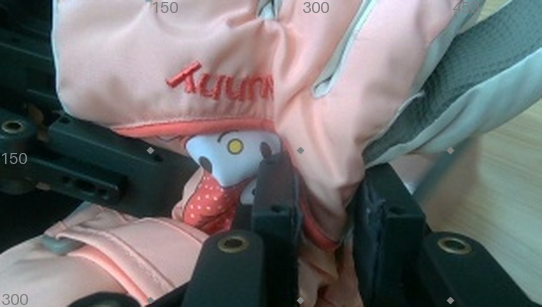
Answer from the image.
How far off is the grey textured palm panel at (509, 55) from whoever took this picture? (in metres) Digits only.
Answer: 0.078
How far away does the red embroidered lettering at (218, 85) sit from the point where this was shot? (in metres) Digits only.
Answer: 0.090
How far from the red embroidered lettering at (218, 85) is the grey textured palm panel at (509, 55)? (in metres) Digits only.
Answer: 0.063
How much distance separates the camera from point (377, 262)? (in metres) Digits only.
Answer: 0.076
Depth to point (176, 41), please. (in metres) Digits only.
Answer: 0.086
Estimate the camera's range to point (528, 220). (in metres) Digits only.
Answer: 0.242
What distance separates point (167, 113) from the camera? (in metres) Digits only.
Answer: 0.093
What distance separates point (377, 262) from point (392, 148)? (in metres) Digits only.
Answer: 0.028
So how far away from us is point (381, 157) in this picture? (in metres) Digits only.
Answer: 0.091
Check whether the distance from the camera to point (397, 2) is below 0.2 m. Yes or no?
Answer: yes
